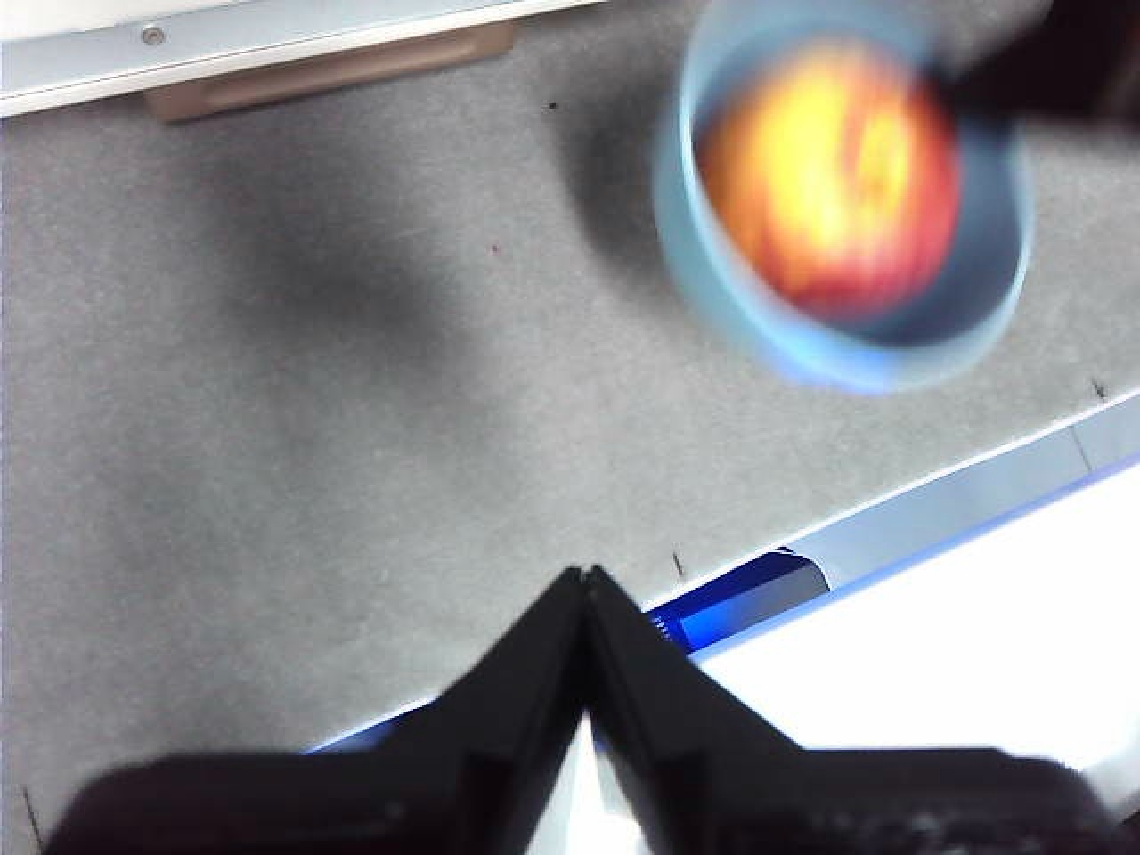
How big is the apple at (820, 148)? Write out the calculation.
True size ≈ 8.9 cm
Edge pixels: (768, 70), (917, 293)
Size in pixels = √((917 - 768)² + (293 - 70)²) = 268 px
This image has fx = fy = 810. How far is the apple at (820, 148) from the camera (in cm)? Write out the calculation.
Depth = focal length × true size / size in pixels = 810 × 8.9 / 268 = 26.9 cm
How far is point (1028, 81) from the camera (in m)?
0.243
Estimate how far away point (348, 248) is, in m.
0.300
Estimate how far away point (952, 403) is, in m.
0.348
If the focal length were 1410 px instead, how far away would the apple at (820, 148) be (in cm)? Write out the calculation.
Depth = focal length × true size / size in pixels = 1410 × 8.9 / 268 = 46.8 cm
